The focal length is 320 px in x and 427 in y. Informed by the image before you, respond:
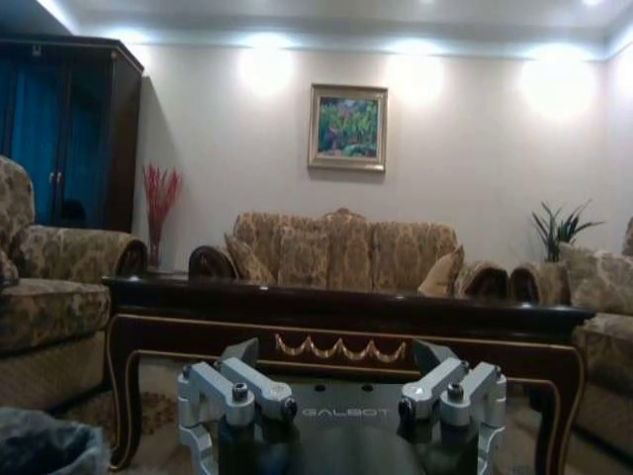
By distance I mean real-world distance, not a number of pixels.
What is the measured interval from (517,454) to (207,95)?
3375 millimetres

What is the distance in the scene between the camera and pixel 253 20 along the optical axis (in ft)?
10.896

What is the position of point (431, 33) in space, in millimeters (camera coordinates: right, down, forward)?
(1152, -1604, 3272)

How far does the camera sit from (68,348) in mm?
1462

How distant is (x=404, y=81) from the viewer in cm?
329.2

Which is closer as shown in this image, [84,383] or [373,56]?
[84,383]

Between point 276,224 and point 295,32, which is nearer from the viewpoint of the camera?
point 276,224

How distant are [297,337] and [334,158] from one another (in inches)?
91.37

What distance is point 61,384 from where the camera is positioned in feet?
4.730

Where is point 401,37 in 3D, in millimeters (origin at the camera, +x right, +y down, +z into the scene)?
(843, -1584, 3298)

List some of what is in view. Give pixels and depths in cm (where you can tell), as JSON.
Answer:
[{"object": "potted plant", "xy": [559, 233]}, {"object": "framed painting", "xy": [347, 128], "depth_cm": 326.1}]

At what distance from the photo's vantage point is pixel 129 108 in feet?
10.349

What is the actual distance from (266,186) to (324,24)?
4.583 ft

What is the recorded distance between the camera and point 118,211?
3.101m

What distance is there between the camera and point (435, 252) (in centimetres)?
281.9

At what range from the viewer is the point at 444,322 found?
109.1 centimetres

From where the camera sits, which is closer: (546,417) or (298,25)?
(546,417)

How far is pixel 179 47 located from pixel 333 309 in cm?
323.9
